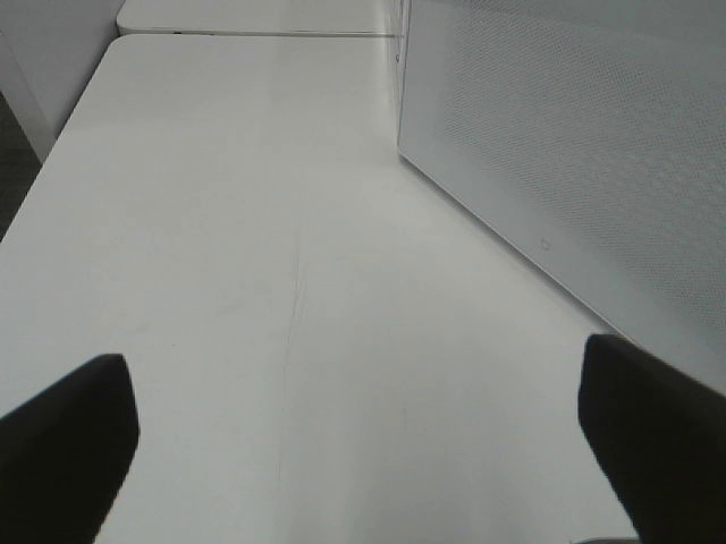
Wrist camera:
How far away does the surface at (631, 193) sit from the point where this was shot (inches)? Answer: 14in.
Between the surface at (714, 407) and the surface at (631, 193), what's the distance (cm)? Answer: 29cm.
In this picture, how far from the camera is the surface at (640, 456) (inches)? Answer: 4in.
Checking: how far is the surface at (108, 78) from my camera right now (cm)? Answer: 65cm.
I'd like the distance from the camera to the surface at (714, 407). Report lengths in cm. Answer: 9cm.
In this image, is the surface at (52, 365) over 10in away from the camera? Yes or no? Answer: Yes.
